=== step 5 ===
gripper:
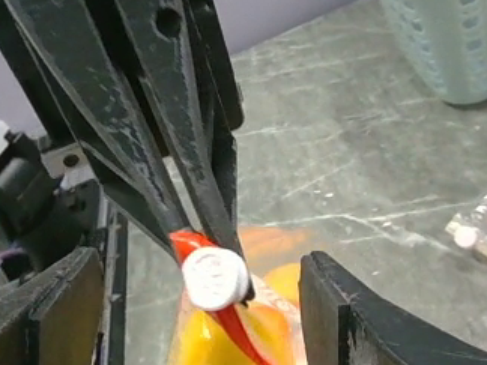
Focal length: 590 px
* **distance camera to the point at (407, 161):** 53 cm
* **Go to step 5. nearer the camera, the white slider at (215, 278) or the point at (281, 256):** the white slider at (215, 278)
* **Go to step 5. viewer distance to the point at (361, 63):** 66 cm
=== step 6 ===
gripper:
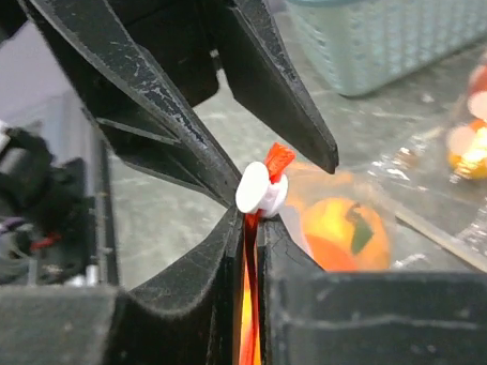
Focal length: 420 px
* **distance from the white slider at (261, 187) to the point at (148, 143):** 8 cm
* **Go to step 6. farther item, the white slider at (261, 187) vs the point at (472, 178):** the point at (472, 178)
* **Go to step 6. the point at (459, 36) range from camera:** 51 cm
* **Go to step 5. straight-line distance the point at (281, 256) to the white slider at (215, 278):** 37 cm
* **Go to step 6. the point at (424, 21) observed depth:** 47 cm
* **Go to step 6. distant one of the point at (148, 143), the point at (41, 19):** the point at (148, 143)
